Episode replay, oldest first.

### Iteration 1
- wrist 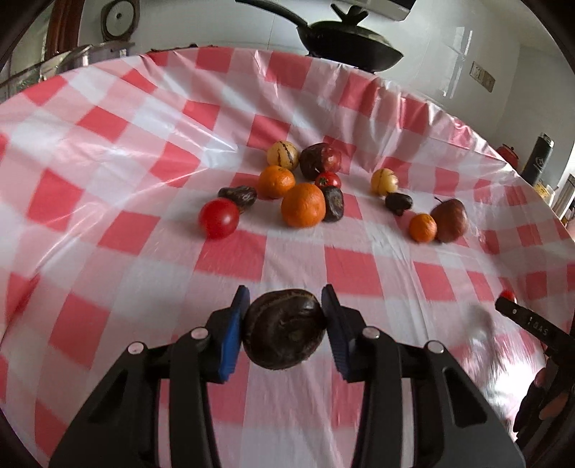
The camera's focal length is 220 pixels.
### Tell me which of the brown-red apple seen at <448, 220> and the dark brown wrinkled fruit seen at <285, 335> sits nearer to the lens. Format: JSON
{"answer": "dark brown wrinkled fruit"}

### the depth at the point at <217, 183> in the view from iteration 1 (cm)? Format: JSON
{"answer_cm": 26.3}

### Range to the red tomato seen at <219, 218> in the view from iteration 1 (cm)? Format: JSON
{"answer_cm": 18.3}


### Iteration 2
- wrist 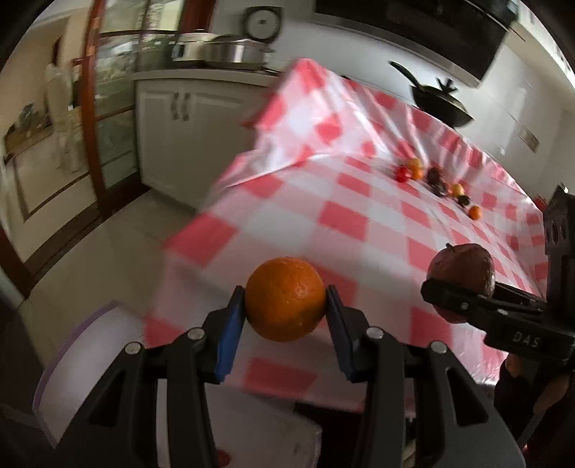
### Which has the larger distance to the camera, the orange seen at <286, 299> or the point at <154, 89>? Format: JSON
{"answer": "point at <154, 89>"}

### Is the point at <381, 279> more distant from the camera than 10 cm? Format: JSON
{"answer": true}

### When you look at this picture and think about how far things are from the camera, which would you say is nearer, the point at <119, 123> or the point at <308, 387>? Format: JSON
{"answer": "point at <308, 387>"}

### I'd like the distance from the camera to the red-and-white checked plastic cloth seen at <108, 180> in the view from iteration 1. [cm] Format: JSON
{"answer_cm": 17.1}


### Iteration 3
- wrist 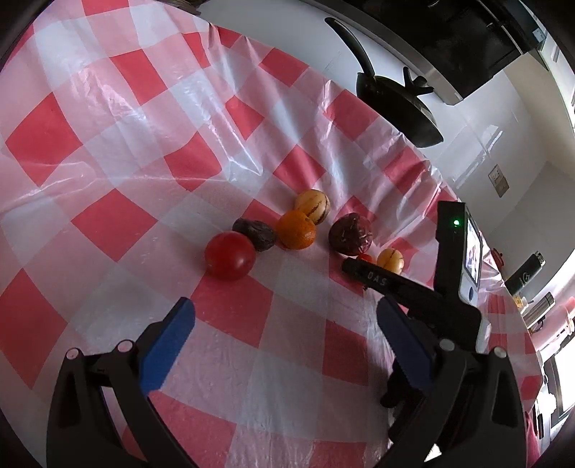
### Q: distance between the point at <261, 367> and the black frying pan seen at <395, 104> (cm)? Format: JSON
{"answer_cm": 55.1}


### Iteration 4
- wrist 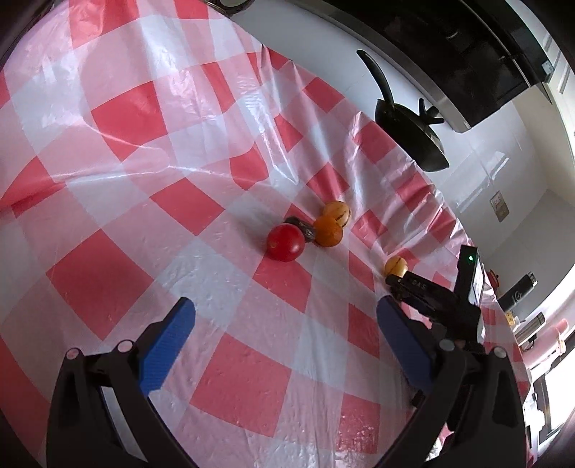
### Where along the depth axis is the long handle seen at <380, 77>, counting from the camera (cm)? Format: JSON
{"answer_cm": 36.5}

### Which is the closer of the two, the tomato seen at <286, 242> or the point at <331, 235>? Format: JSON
{"answer": "tomato seen at <286, 242>"}

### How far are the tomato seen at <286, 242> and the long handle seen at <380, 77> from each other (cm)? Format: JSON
{"answer_cm": 44.7}

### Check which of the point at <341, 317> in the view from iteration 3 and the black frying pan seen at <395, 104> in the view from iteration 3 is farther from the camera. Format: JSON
{"answer": "black frying pan seen at <395, 104> in the view from iteration 3"}


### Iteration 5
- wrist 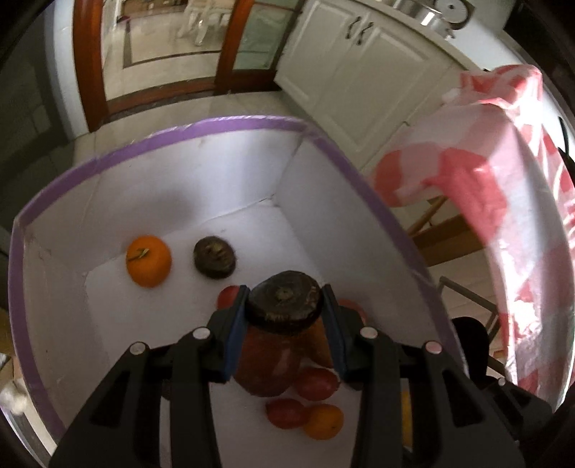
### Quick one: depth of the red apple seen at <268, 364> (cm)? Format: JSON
{"answer_cm": 14.1}

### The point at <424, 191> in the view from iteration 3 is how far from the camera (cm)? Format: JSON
{"answer_cm": 27.4}

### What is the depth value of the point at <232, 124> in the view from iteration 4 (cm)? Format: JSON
{"answer_cm": 20.9}

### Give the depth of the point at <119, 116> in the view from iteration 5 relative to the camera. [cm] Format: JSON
{"answer_cm": 75.2}

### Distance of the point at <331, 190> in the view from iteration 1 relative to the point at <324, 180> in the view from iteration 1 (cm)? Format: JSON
{"answer_cm": 2.1}

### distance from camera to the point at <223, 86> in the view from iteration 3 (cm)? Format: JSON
{"answer_cm": 23.1}

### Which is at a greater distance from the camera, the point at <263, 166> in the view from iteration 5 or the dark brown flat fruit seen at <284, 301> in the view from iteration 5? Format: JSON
{"answer": "point at <263, 166> in the view from iteration 5"}

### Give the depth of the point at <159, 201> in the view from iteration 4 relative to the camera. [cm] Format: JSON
{"answer_cm": 16.6}

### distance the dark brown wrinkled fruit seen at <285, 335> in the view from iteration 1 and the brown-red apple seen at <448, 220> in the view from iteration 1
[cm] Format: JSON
{"answer_cm": 27.8}

